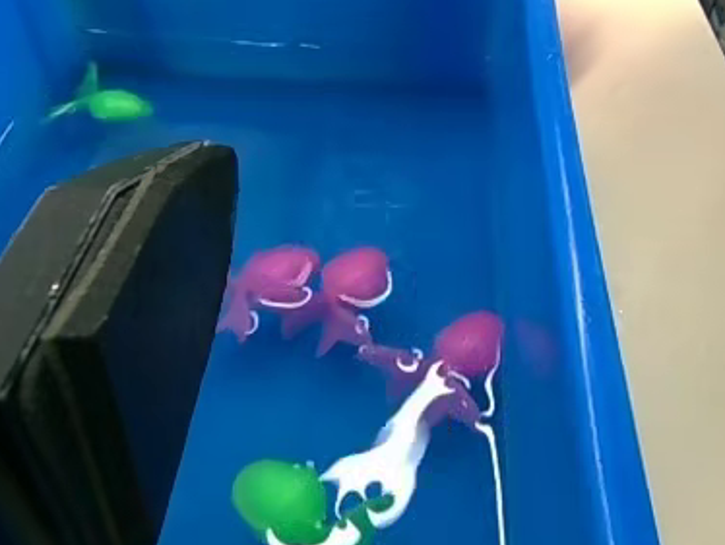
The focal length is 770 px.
Q1. How far does the spot at 347,278 lie from the point of view of this shot?
A1. Approximately 21.2 cm.

Q2. What distance is the spot at 458,468 from the camera at?
A2. Approximately 18.9 cm.

Q3. Camera-to-spot at 326,152 range?
A3. Approximately 27.5 cm.

